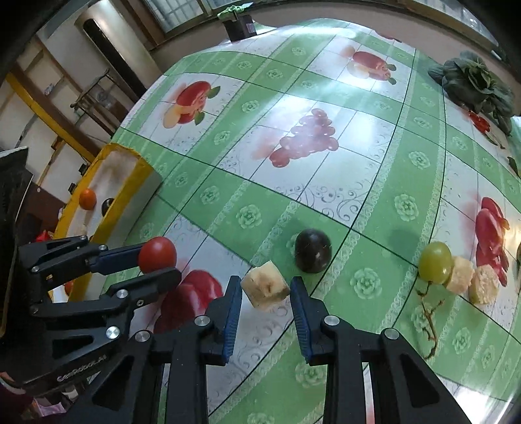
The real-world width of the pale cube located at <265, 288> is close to 2.3cm.
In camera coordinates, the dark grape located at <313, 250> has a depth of 11.6cm.
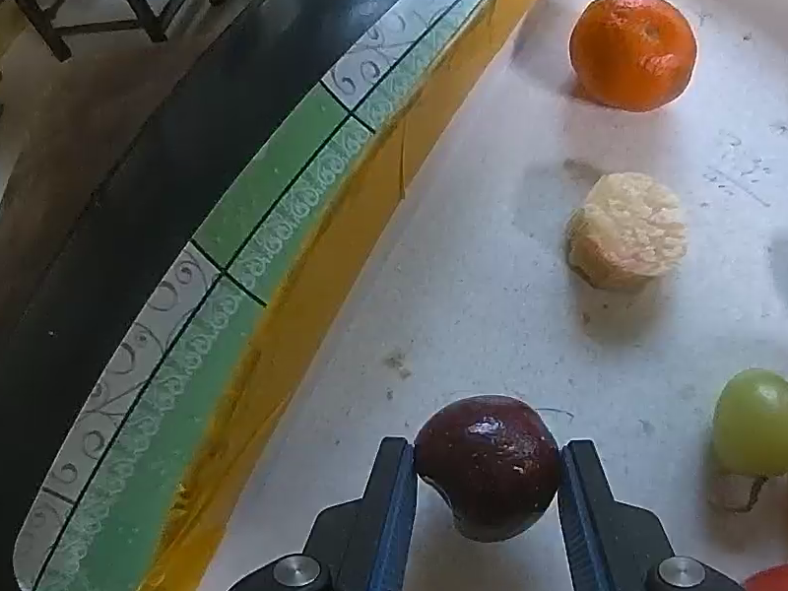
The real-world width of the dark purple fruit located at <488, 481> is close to 2.5cm.
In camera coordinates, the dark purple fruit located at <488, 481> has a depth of 11.1cm.
